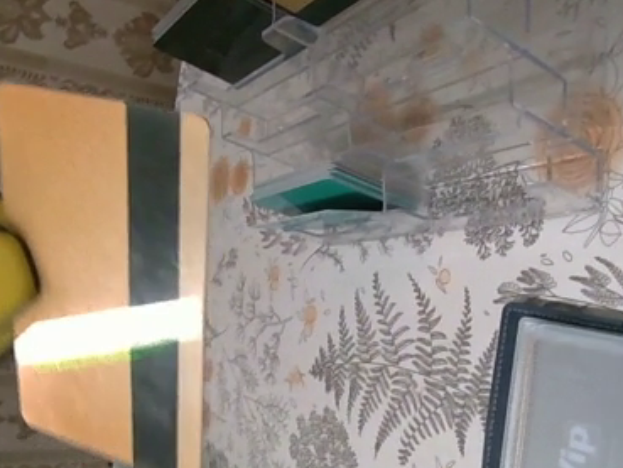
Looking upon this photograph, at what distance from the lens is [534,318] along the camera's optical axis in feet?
0.867

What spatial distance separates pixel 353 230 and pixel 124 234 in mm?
260

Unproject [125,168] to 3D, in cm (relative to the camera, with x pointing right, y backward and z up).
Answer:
(-3.7, -13.3, 1.3)

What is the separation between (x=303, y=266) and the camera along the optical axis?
440 mm

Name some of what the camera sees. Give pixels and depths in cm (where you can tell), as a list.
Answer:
- black card [213,34]: 33.3 cm
- tan-orange credit card [95,220]: 14.0 cm
- teal block [331,191]: 33.6 cm
- clear plastic tray [468,66]

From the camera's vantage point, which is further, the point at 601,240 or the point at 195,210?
the point at 601,240

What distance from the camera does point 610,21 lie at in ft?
0.856

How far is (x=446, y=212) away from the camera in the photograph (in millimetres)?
327

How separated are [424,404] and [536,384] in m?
0.080

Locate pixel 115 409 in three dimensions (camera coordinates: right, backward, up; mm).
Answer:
(-44, -147, -40)

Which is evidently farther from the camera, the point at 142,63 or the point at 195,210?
the point at 142,63

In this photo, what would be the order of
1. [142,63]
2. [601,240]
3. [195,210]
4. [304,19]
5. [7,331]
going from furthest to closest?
1. [142,63]
2. [304,19]
3. [601,240]
4. [7,331]
5. [195,210]

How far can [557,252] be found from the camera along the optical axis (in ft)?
0.879

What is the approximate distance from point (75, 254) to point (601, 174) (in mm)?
200

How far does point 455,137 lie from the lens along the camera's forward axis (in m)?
0.329

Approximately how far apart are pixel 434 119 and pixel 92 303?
0.239 metres

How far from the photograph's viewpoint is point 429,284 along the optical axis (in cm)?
33.2

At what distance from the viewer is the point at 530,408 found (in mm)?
256
